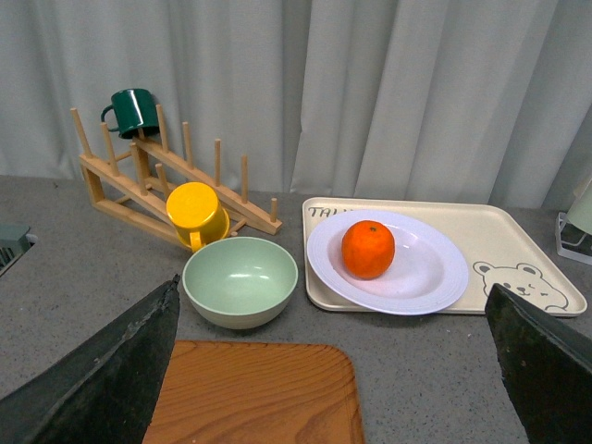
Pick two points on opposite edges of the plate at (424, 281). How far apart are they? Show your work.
True span ≈ 22.8 cm
Opposite edges: (308, 239), (466, 284)
Apparent span = √((466 - 308)² + (284 - 239)²) = 164 px
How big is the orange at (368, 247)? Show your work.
True span ≈ 8.1 cm
Opposite edges: (368, 220), (368, 278)
Apparent span = 278 - 220 = 58 px
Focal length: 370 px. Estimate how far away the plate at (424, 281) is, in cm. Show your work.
Distance = focal length × true span / apparent span = 370 × 22.8 / 164 = 51.4 cm
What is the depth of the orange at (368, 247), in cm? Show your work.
Distance = focal length × true span / apparent span = 370 × 8.1 / 58 = 51.7 cm
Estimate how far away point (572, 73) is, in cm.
60.5
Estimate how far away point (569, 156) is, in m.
0.694
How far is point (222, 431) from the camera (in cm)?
33.0
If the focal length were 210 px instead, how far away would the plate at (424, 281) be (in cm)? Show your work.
Distance = focal length × true span / apparent span = 210 × 22.8 / 164 = 29.2 cm
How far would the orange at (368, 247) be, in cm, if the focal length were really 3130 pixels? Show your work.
Distance = focal length × true span / apparent span = 3130 × 8.1 / 58 = 437.1 cm
